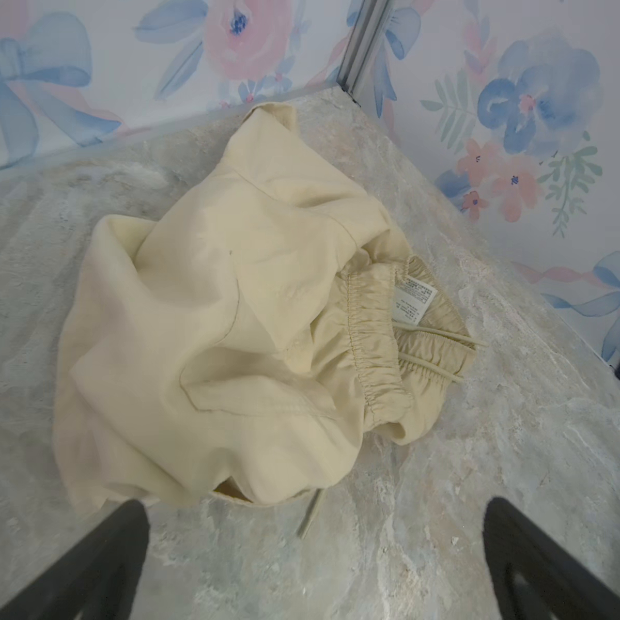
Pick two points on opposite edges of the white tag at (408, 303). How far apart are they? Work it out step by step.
Actual span ≈ 5.1 cm
Opposite edges: (400, 322), (419, 280)
Span in the image = √((419 − 400)² + (322 − 280)²) = 46 px
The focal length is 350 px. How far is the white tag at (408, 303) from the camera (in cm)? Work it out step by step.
Distance = focal length × actual span ÷ span in the image = 350 × 5.1 ÷ 46 = 38.8 cm
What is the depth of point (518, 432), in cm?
40.8
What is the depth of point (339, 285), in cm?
32.6
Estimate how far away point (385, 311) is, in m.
0.33
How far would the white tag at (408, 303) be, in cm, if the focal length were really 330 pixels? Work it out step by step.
Distance = focal length × actual span ÷ span in the image = 330 × 5.1 ÷ 46 = 36.6 cm
